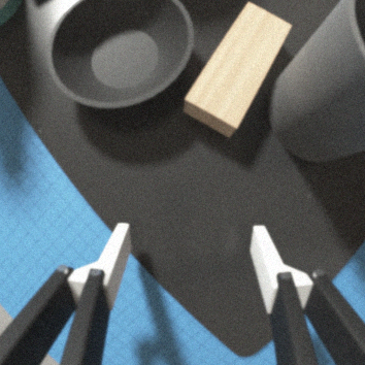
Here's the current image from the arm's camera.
what's the forward distance to the bowl near (120, 45) from the fingertips along the approach axis
=> Approx. 65 mm.
Before approaching the block near (236, 70), how far must I move horizontally and vertically to be lined up?
=> Right: 26 mm, up: 85 mm.
Does the ray from the fingers go within 47 mm of the bowl near (120, 45)?
=> No.
Along the approach axis only, how far from the fingertips to the block near (236, 70)?
=> Approx. 39 mm.
